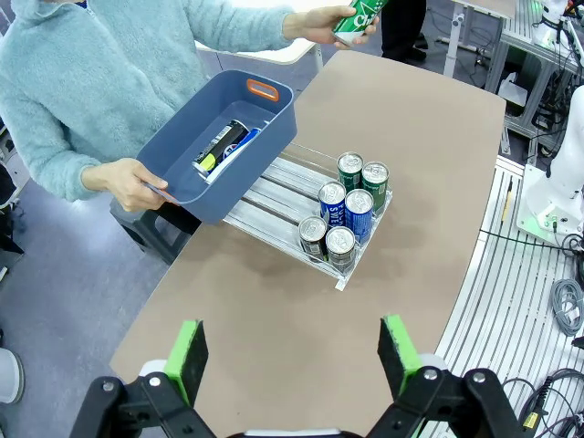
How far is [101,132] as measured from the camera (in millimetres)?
609

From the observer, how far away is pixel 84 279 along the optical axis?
1.773 metres

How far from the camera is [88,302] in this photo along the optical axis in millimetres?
1694

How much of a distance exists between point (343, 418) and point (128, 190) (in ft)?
1.850

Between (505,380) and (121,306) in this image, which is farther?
(121,306)

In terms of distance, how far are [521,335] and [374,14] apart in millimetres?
806

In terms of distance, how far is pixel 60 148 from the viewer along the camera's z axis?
0.569m

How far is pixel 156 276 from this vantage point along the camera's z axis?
1727mm

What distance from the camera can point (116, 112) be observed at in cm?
60.2

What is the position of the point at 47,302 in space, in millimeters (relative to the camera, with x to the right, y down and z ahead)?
(-1649, 547, 1726)

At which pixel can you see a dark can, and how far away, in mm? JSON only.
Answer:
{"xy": [220, 146], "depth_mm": 619}

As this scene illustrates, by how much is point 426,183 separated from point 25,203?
3113 millimetres

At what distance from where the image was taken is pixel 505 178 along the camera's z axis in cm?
86.3

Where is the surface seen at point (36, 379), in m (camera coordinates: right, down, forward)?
(-1.654, 1.017, 1.461)

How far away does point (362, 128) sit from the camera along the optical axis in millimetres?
842

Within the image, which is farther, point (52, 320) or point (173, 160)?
point (52, 320)

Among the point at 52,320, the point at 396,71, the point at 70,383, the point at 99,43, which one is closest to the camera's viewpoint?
the point at 99,43

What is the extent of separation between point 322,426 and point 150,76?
802 millimetres

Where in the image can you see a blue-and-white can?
(241,148)
